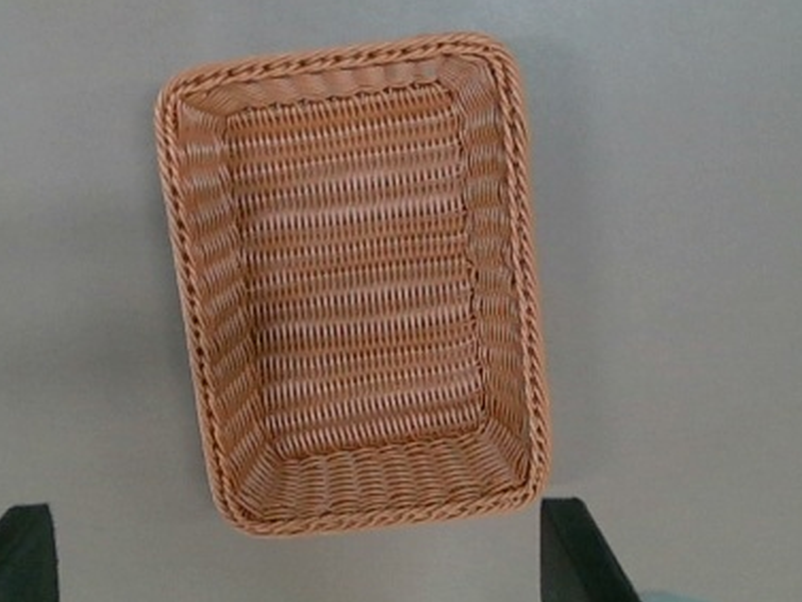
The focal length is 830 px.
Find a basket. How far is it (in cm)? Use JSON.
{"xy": [345, 186], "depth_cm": 60.4}
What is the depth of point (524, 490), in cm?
58.5
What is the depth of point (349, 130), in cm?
59.7
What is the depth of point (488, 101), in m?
0.548
